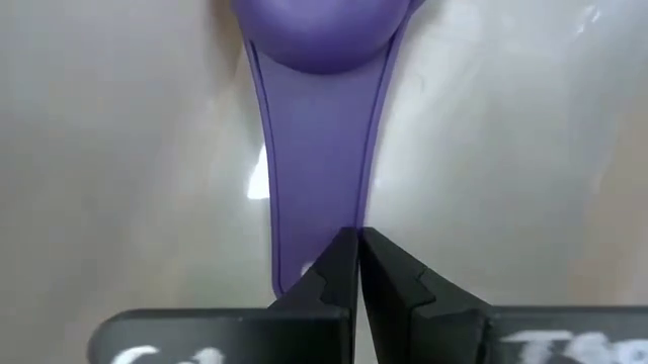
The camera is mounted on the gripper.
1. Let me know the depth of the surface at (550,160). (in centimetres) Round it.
8 centimeters
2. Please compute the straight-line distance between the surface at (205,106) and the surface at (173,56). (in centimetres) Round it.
2 centimeters
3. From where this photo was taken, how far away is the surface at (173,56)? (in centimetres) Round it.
9 centimeters
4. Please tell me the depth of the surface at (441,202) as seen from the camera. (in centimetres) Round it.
9 centimeters
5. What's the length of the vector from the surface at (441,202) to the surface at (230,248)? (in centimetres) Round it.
6 centimeters
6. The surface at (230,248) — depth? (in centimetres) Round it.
9 centimeters
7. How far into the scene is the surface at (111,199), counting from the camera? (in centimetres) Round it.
10 centimeters
